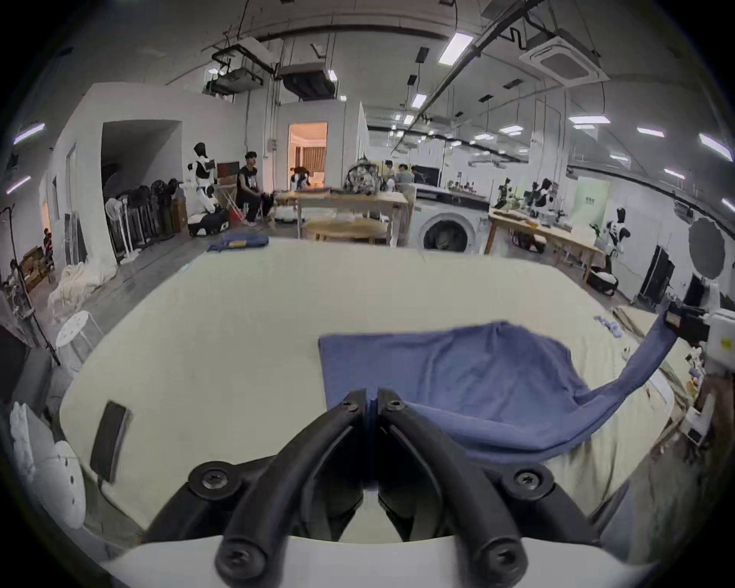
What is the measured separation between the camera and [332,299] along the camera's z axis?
1.936 feet

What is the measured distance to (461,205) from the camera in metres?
1.361

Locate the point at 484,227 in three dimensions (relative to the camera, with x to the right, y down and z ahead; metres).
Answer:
(0.870, -0.500, 1.440)

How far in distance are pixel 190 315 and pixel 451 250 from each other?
1631 millimetres

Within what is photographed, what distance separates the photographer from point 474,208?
1.367 metres

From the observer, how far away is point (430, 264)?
878 mm

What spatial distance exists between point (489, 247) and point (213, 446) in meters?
1.945

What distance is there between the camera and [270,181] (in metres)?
5.174

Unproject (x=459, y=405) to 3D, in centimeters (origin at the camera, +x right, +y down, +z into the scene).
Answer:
(16.4, 19.9, 33.9)

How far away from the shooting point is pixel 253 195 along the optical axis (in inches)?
121.55

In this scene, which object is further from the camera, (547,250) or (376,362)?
(547,250)

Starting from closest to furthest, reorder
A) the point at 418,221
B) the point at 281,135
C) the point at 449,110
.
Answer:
the point at 418,221 < the point at 281,135 < the point at 449,110

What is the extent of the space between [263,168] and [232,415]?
20.392 ft

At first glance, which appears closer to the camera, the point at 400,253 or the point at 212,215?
the point at 400,253

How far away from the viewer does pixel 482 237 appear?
1486 mm

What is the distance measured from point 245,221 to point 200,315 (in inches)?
141.97

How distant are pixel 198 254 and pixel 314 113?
508.7 centimetres

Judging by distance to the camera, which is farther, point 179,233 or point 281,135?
point 281,135

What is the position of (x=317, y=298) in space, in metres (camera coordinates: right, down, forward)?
(-0.138, 0.012, 0.586)

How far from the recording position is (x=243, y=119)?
12.799ft

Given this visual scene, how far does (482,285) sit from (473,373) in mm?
466

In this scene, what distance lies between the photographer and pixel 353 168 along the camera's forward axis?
1498 mm

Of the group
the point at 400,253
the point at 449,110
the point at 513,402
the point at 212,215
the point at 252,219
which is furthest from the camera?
the point at 449,110
